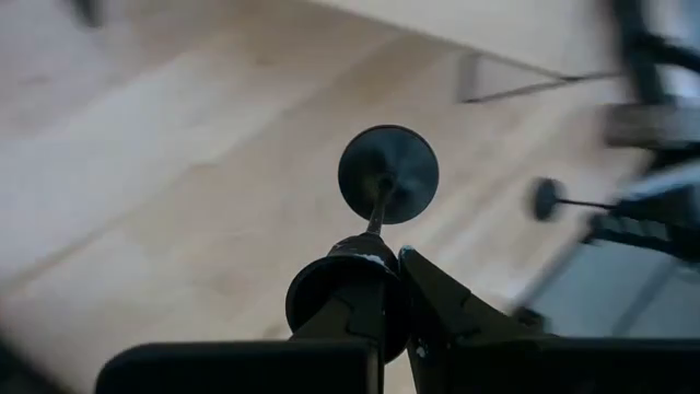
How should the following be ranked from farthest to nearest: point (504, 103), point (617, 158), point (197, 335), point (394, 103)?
point (617, 158) > point (504, 103) > point (394, 103) > point (197, 335)

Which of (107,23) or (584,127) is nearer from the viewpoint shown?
(107,23)

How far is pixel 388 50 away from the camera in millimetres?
404

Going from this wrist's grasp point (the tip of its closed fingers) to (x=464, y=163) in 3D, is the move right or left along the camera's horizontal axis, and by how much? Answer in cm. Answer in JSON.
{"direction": "right", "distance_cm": 13.7}

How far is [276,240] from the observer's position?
1.225 feet

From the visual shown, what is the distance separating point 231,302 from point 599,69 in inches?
25.20

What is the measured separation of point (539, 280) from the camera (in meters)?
0.555

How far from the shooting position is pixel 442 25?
0.261 meters

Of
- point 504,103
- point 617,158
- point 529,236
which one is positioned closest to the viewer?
point 504,103

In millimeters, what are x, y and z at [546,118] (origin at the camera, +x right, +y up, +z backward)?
(288, 121, -523)

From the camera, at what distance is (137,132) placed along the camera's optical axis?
31.1 cm

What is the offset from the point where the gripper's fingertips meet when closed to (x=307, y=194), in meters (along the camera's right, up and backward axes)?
(-0.058, 0.026, -0.273)

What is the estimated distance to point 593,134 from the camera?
57.2 cm

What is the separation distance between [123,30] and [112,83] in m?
0.047

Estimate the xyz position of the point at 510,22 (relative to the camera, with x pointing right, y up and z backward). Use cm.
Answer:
(12.9, 14.6, -28.7)

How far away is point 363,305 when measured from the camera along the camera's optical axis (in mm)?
70

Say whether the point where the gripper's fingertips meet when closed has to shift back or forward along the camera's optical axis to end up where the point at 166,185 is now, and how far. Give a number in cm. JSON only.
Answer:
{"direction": "forward", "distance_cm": 21.5}

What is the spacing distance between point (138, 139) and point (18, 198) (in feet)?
0.326

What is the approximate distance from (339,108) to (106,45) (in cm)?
21.6

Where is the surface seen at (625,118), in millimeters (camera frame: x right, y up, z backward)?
(426, 128, -548)

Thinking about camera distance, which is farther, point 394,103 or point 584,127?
point 584,127

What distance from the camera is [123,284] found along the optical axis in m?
0.319

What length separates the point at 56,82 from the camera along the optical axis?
28.4cm

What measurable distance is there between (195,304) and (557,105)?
1.823 ft

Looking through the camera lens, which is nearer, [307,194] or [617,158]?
[307,194]

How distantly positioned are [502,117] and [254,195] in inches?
13.77

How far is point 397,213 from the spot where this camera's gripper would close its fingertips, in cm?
4.9
